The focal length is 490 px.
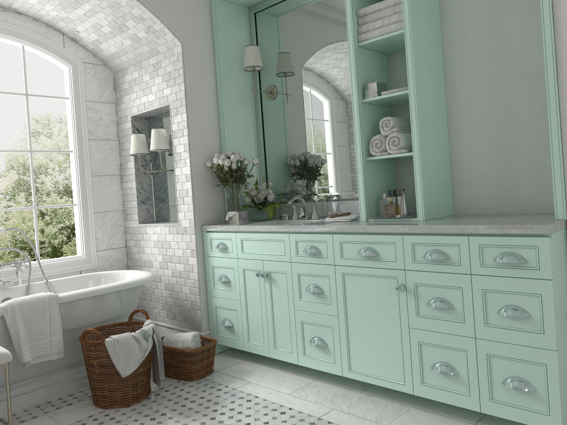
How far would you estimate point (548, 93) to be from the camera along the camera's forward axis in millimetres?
2639

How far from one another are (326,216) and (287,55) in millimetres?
1531

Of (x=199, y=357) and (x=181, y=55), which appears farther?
(x=181, y=55)

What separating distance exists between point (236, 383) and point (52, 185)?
7408 mm

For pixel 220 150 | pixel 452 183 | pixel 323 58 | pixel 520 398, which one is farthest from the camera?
pixel 220 150

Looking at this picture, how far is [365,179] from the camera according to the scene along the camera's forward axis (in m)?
3.49

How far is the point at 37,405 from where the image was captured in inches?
137

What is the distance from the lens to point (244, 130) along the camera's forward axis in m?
4.69

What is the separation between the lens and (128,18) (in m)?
4.24

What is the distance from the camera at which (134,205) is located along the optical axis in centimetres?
497

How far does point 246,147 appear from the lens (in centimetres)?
470

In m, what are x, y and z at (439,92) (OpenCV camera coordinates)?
(1.09, -0.69, 3.42)

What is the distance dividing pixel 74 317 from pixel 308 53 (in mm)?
2885

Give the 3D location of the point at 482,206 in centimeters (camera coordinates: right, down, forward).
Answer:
(136, 10, 335)

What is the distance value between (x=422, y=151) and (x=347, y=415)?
1.72 metres

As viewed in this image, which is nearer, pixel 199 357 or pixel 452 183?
pixel 452 183

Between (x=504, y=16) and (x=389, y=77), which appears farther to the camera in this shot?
(x=389, y=77)

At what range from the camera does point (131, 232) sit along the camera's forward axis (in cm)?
504

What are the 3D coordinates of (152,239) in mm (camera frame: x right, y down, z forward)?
(-1273, 462, 4769)

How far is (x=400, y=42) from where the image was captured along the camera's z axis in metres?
3.50

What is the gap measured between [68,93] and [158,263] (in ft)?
6.20

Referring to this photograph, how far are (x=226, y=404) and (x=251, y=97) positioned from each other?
9.12 ft

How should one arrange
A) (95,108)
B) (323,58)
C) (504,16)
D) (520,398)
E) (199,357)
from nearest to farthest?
(520,398) → (504,16) → (199,357) → (323,58) → (95,108)
